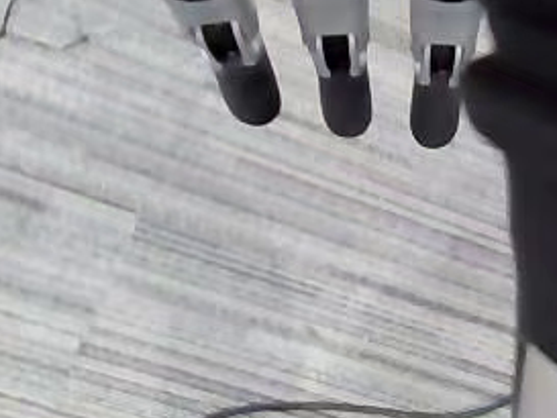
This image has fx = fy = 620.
What distance separates the spot at pixel (280,213) from the camera (mm)? Roughly is fine. 638
What distance separates the spot at pixel (372,378) from the camera (mm)? Roughly is fine. 587
What distance separates the spot at pixel (494,363) from the camera (mm)? Roughly is fine. 588
What distance separates the spot at pixel (123,262) from the camera (mm)? Roughly is fine. 624
